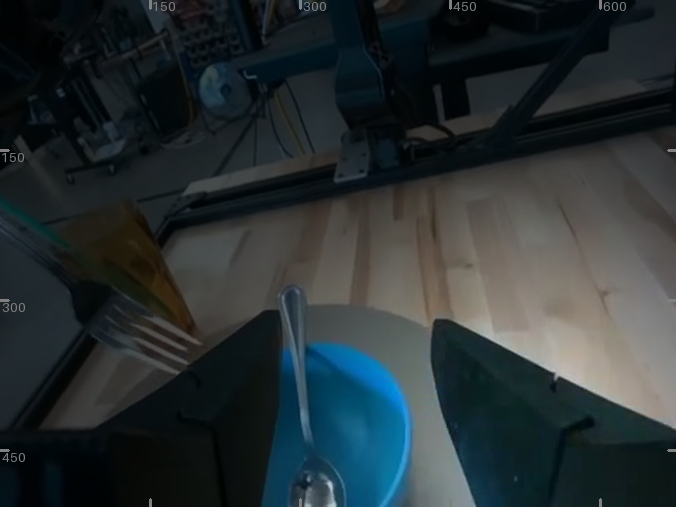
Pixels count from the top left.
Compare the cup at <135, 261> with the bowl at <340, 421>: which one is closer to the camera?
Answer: It's the bowl.
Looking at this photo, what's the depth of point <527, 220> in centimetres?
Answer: It's roughly 49 cm from the lens.
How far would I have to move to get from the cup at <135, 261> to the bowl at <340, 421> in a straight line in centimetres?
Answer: ~25 cm
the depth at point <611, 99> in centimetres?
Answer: Close to 61 cm.
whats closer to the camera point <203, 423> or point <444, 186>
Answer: Pretty sure it's point <203, 423>.
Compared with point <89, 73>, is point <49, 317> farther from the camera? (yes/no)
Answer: no
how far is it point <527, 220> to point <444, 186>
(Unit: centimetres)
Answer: That's roughly 13 cm.
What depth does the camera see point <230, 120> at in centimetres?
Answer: That's 382 cm.
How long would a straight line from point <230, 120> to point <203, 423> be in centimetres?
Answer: The distance is about 403 cm.
